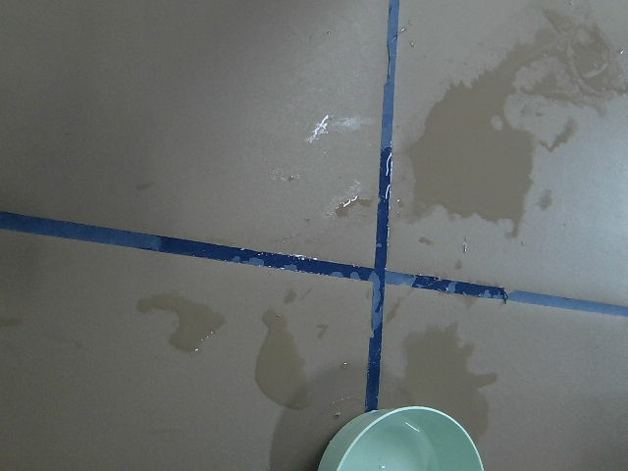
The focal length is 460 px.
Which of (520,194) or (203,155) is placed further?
(520,194)

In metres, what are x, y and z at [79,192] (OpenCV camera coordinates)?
(-0.140, -0.027, 0.273)

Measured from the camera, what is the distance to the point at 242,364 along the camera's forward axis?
0.30m

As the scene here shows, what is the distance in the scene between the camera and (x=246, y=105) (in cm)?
32.2

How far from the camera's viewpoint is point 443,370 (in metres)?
0.36

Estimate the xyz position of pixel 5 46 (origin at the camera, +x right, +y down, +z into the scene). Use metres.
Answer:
(-0.183, -0.113, 0.268)

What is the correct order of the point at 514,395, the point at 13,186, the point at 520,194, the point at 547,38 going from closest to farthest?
the point at 13,186 < the point at 514,395 < the point at 520,194 < the point at 547,38

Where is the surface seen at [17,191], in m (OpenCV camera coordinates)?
(-0.170, -0.027, 0.260)

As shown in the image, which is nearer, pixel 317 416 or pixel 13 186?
pixel 13 186

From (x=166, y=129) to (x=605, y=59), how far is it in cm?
47.8

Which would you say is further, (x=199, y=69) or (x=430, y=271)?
(x=430, y=271)

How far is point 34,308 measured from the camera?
0.840 ft

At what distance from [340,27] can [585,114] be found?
28.4 centimetres

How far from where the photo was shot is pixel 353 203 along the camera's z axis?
346 millimetres

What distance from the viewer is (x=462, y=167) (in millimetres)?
393

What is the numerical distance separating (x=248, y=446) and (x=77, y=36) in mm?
281

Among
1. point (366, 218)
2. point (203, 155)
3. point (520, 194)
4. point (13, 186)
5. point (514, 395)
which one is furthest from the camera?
point (520, 194)

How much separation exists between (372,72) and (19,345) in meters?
0.31

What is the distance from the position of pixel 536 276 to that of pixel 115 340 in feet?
1.14

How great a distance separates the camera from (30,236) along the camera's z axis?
0.26 metres

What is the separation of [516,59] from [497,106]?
6.0cm

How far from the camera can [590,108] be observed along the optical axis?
475 mm

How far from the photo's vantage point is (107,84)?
288 millimetres
